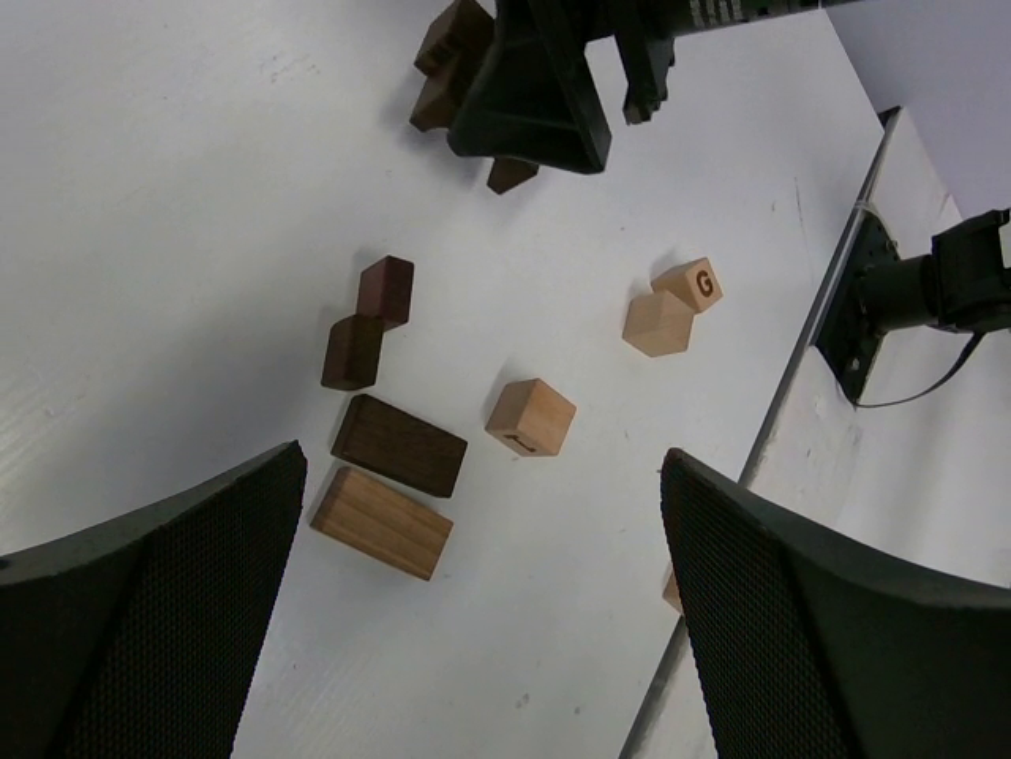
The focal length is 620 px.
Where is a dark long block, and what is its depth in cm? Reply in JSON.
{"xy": [400, 446], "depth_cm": 28.3}
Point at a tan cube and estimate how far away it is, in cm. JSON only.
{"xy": [533, 415], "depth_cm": 31.1}
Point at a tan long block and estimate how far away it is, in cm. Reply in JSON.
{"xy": [381, 521], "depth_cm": 27.4}
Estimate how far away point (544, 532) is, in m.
0.344
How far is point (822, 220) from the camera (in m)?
0.572
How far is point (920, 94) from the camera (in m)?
0.694
